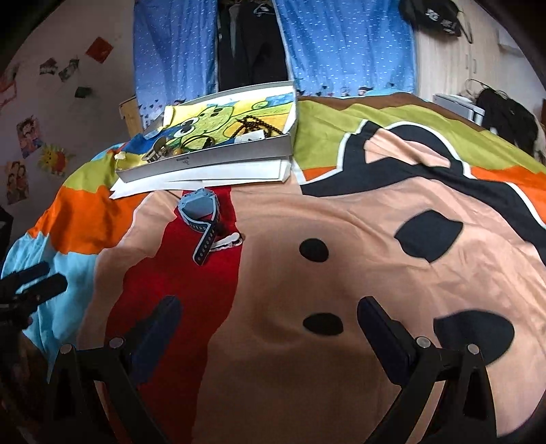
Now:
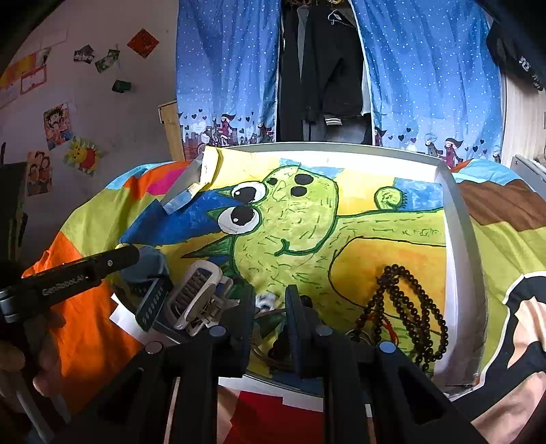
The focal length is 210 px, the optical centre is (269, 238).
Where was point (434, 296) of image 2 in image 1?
[277, 127]
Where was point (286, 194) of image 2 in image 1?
[208, 117]
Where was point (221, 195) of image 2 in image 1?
[175, 127]
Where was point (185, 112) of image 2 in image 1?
[143, 104]
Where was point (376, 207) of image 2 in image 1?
[251, 109]
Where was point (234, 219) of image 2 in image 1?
[182, 132]
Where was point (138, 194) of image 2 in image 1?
hidden
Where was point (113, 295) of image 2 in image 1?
[111, 188]
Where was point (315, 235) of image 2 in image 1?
[219, 124]
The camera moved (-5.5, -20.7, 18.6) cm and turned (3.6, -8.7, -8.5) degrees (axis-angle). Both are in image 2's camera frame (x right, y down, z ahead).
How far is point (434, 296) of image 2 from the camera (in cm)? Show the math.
In image 1: (277, 127)
Lens distortion: too large to triangulate
Depth by eye ≈ 13.2 cm
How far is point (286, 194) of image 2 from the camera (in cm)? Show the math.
In image 1: (208, 117)
Lens distortion: too large to triangulate
Depth by eye ≈ 24.7 cm
